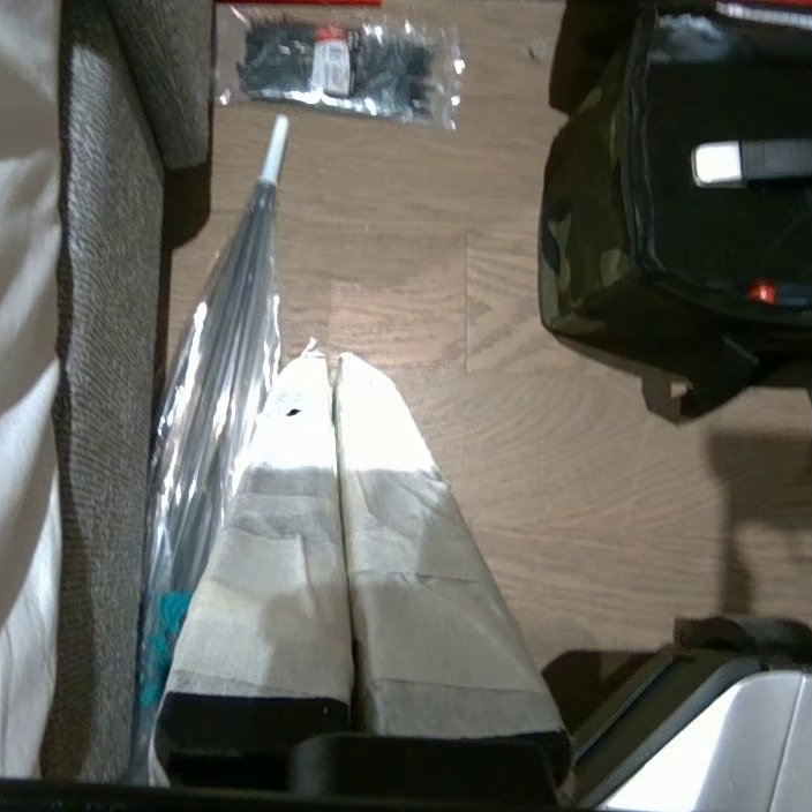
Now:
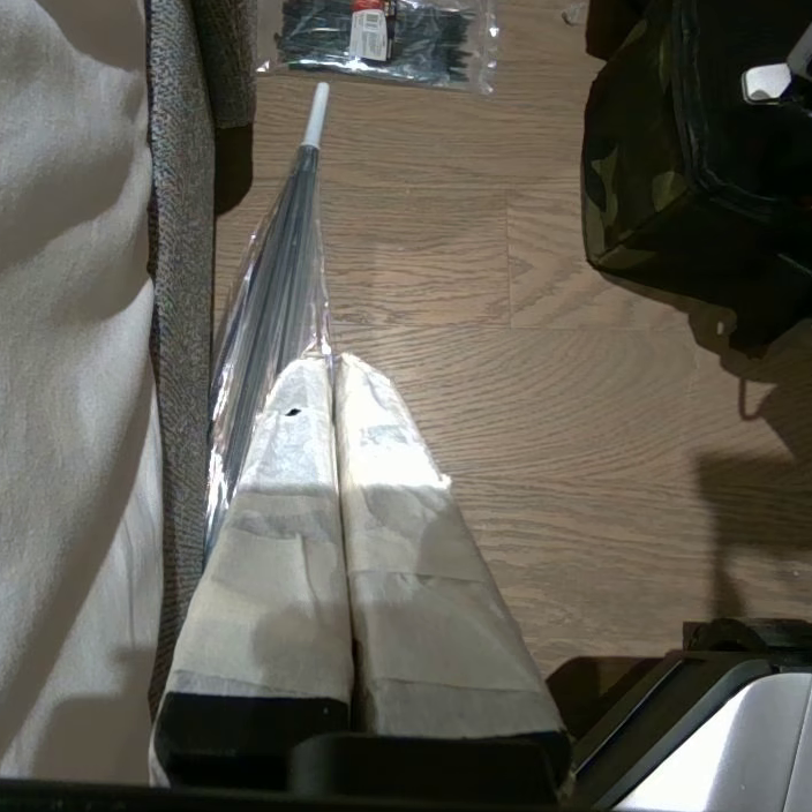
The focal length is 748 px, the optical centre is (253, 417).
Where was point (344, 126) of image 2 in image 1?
[304, 159]
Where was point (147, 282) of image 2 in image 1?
[50, 365]
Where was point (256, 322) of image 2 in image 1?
[207, 360]
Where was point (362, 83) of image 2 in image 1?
[324, 116]
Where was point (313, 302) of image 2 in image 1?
[266, 342]
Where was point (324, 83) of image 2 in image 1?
[284, 116]
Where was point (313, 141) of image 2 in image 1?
[270, 176]
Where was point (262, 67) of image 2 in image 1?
[222, 98]
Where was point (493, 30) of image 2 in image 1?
[457, 64]
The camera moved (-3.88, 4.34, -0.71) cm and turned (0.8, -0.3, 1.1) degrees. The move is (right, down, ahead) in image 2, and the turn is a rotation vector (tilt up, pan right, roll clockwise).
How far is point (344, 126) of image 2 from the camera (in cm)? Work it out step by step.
Same point in image 1: (304, 159)
Lens distortion: small
Corrected for the turn = (304, 159) rotated by (-0.8, 0.3, -1.1) degrees = (303, 170)
Disparity in y = 170 - 126 = 44 px
Pixels from centre = 170 - 417 = -247 px
Depth = (focal length × move down - pixels from centre × move ahead) / disparity = (748 × 4.34 - (-247) × (-0.71)) / 44 = (3246.32 - 175.37) / 44 = 3070.95 / 44 = 69.8 cm
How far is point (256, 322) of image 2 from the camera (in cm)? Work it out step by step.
Same point in image 1: (207, 360)
Lens distortion: small
Corrected for the turn = (207, 360) rotated by (-0.8, 0.3, -1.1) degrees = (210, 371)
Disparity in y = 371 - 322 = 49 px
Pixels from centre = 371 - 417 = -46 px
Depth = (focal length × move down - pixels from centre × move ahead) / disparity = (748 × 4.34 - (-46) × (-0.71)) / 49 = (3246.32 - 32.66) / 49 = 3213.66 / 49 = 65.6 cm
